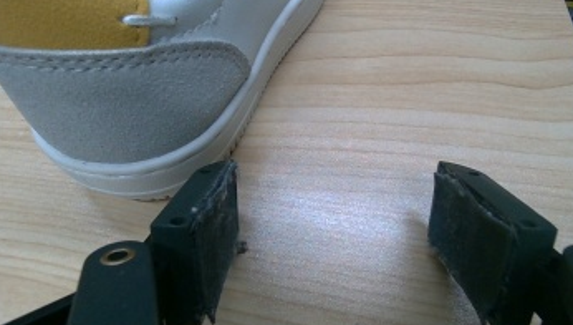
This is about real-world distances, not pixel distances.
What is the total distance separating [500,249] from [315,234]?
0.172ft

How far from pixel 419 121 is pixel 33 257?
129mm

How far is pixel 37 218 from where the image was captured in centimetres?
11.3

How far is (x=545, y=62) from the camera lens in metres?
0.138

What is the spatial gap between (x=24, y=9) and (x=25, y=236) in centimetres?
7.3

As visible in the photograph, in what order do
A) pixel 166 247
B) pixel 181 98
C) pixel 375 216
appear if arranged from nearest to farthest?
pixel 166 247, pixel 181 98, pixel 375 216

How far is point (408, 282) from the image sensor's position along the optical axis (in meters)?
0.097

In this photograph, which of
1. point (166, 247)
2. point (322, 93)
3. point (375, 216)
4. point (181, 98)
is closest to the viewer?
point (166, 247)

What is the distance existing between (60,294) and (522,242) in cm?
11.3

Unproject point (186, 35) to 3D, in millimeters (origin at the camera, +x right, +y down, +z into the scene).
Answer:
(-22, -28, 81)

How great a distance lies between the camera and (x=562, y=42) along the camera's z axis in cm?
14.3

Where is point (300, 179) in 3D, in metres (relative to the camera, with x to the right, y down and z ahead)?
(0.005, 0.006, 0.116)

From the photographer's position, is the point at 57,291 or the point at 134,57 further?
the point at 57,291

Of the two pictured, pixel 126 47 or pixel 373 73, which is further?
pixel 373 73

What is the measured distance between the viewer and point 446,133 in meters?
0.122

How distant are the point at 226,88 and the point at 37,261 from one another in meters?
0.074

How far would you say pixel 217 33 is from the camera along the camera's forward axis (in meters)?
0.088

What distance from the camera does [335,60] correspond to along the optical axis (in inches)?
5.61

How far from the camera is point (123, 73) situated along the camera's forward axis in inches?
2.97

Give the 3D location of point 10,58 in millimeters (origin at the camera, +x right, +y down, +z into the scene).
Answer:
(-52, -19, 71)

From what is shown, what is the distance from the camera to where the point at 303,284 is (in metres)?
0.098

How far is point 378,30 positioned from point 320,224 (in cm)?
9.0

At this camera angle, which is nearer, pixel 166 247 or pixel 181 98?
pixel 166 247
